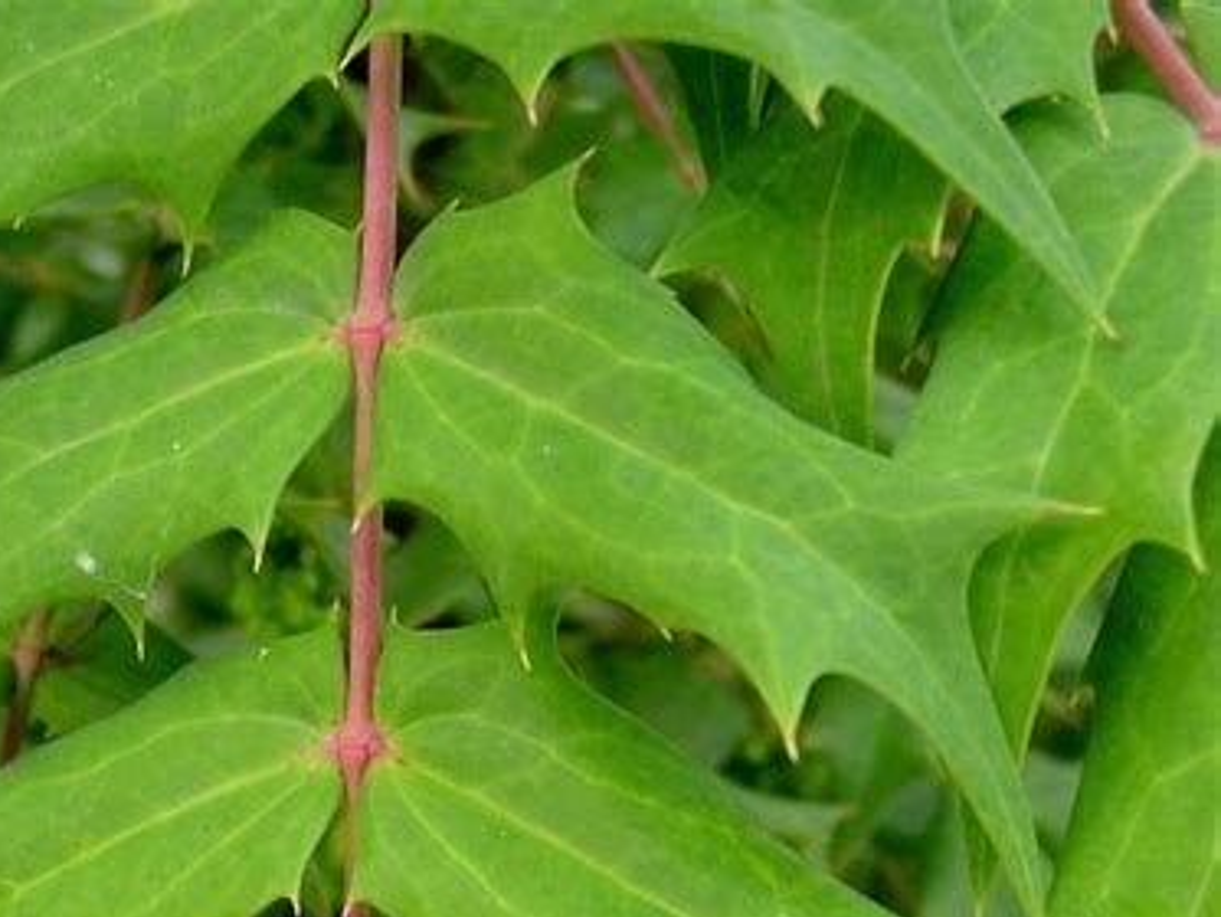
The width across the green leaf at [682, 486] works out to 3.4 centimeters.
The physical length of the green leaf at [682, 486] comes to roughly 9.0 centimeters.
